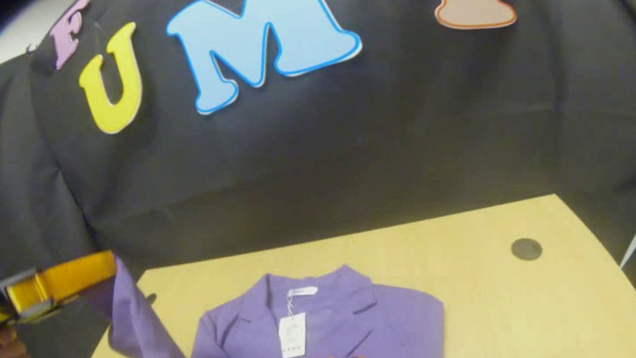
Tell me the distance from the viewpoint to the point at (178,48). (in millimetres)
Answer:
471
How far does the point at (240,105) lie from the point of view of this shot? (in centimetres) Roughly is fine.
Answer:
50
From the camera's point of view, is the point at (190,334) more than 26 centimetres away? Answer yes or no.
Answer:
Yes
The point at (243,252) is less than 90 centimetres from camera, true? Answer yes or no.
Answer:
Yes
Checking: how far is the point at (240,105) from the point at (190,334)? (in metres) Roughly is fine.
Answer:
0.49
